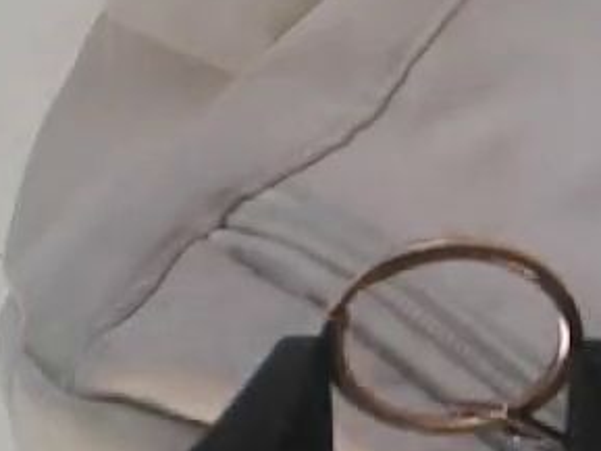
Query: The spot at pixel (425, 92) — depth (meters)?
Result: Around 0.205 m
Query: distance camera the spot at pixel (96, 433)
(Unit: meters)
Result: Around 0.182 m
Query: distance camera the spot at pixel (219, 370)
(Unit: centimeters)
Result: Around 16.6 cm
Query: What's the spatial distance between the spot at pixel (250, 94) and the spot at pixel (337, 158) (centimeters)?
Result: Around 2.3 cm
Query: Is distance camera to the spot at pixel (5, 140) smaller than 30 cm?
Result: Nope
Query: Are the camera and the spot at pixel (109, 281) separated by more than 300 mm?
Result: Nope
